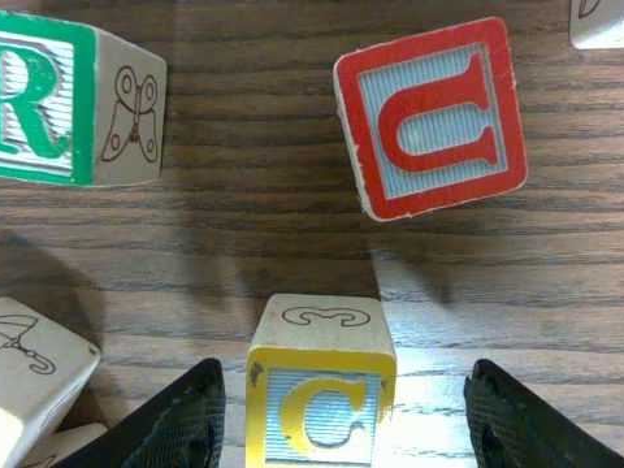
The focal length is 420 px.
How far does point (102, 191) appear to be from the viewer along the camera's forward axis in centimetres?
10.9

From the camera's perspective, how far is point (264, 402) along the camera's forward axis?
0.275 ft

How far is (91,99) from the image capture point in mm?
75

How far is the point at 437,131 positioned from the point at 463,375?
0.243 ft

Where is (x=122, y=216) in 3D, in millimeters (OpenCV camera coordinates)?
(-47, -4, 110)

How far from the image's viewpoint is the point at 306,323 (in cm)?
9.4

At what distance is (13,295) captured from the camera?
0.380 ft

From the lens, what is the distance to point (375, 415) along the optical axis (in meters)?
0.084

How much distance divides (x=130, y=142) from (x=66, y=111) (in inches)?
0.59

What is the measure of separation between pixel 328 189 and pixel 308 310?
0.030 meters

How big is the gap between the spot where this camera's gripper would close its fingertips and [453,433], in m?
0.049

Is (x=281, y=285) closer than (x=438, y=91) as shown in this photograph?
No

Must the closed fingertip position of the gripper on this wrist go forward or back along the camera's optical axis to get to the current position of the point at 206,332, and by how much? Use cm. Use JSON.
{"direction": "forward", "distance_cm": 2.0}

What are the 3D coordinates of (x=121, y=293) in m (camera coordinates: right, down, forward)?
(-0.050, 0.016, 0.114)

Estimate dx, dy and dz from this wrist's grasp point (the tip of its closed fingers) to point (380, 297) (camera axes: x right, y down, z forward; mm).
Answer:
(12, -17, 16)

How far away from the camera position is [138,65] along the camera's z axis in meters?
0.087

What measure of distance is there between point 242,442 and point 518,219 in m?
0.098

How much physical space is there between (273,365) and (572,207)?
0.084 m

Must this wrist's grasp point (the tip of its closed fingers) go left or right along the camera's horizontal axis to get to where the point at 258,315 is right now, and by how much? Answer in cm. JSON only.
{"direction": "left", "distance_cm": 2.0}

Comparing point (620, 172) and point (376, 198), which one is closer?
point (376, 198)

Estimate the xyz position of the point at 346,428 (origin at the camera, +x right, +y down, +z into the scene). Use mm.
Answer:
(7, 39, 84)

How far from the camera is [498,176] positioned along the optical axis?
73 millimetres

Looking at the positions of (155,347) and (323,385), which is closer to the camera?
(323,385)

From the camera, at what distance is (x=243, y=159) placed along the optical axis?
0.105 meters

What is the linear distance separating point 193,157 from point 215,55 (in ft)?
0.081
